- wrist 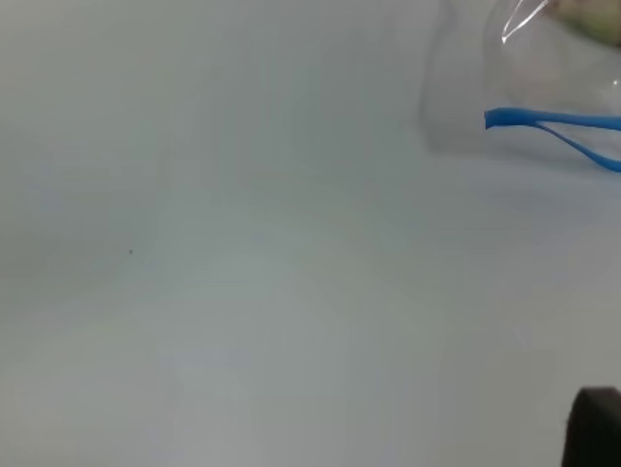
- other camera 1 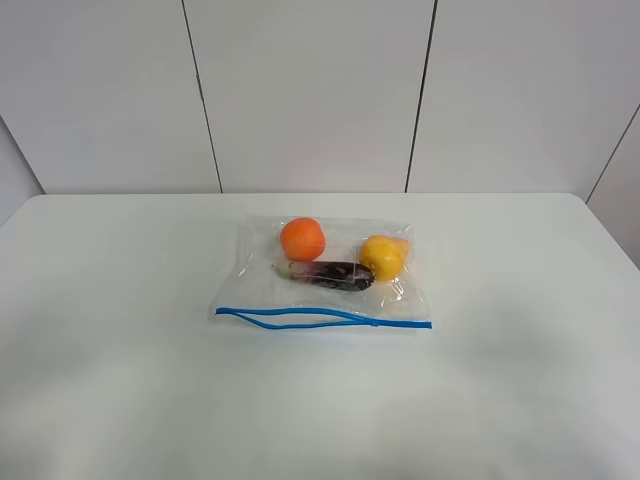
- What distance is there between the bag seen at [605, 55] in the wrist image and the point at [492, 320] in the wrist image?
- 17.4cm.
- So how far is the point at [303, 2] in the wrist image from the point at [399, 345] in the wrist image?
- 20.3cm.
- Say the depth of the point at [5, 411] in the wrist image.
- 38.8cm.
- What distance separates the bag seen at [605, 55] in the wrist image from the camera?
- 50.8cm.
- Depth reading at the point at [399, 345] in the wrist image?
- 42.7cm.
